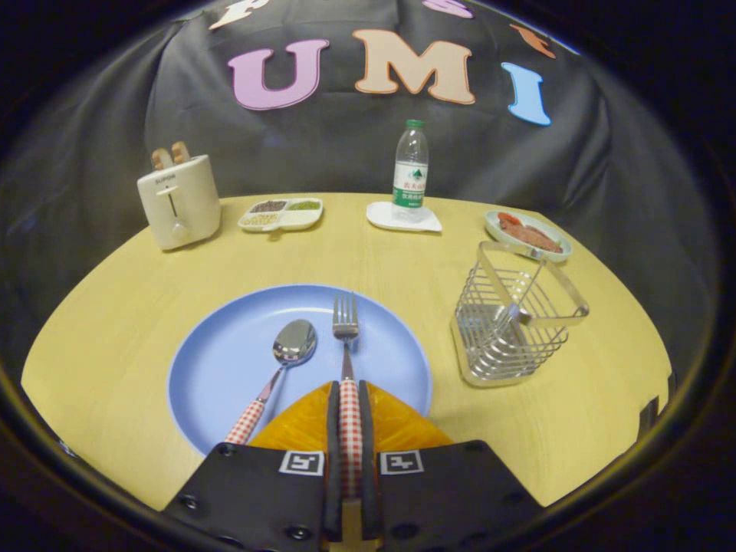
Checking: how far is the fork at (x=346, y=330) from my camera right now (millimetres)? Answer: 206
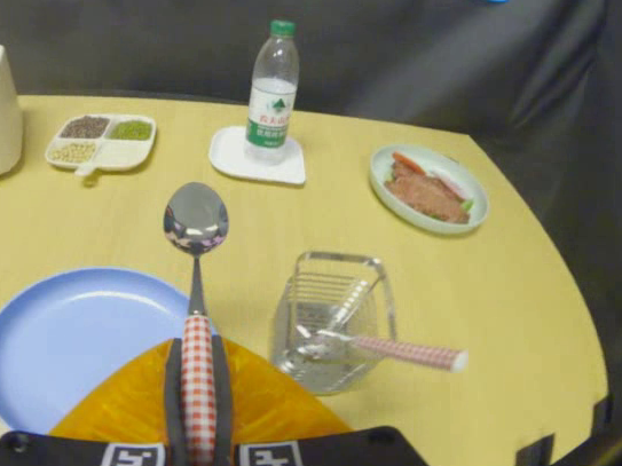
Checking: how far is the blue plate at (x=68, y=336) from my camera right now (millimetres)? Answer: 273
